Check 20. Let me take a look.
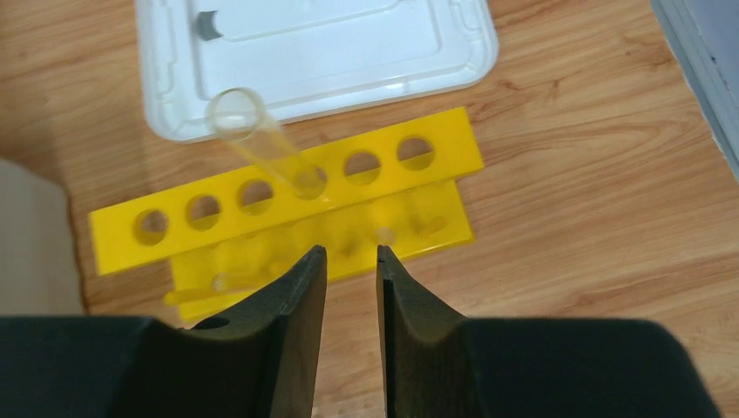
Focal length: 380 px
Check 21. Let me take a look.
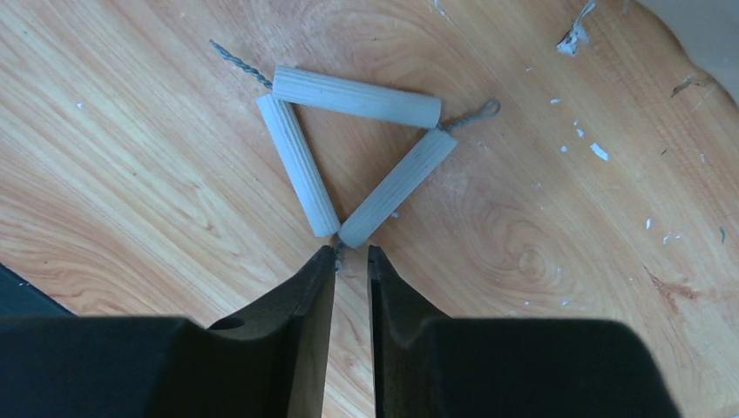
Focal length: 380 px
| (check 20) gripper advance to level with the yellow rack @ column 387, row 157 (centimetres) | 8 |
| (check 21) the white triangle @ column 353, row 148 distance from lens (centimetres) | 14 |
